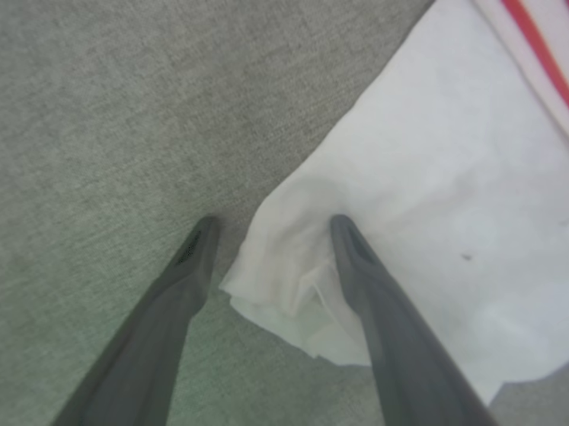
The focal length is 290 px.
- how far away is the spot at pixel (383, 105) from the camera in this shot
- About 9.0 cm.
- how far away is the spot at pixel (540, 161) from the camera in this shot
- About 9.8 cm.
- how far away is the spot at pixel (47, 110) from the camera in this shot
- About 8.6 cm.
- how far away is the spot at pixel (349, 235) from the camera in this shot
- About 9.2 cm.
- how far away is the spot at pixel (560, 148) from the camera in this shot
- About 9.7 cm.
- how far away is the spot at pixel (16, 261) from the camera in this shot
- About 9.2 cm.
